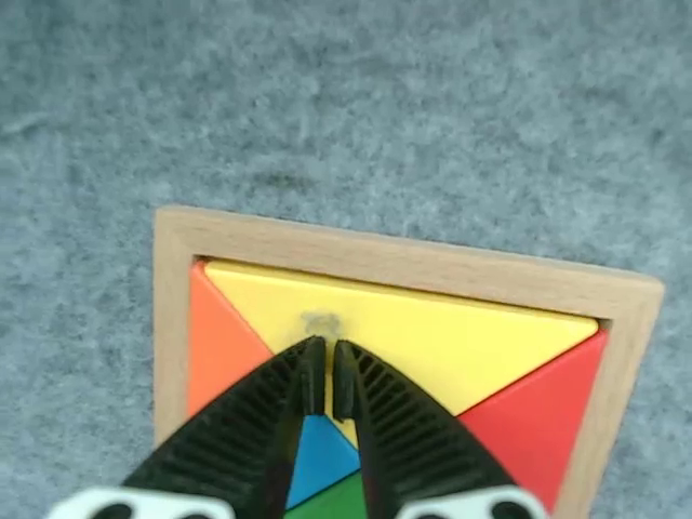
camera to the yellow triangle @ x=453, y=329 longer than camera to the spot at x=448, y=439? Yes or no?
yes

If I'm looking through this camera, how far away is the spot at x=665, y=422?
roughly 13.1 cm

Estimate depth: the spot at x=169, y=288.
roughly 12.3 cm

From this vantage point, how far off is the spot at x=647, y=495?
roughly 13.8 cm

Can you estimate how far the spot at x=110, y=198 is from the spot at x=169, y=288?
roughly 2.8 cm

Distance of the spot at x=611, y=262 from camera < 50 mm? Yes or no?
no

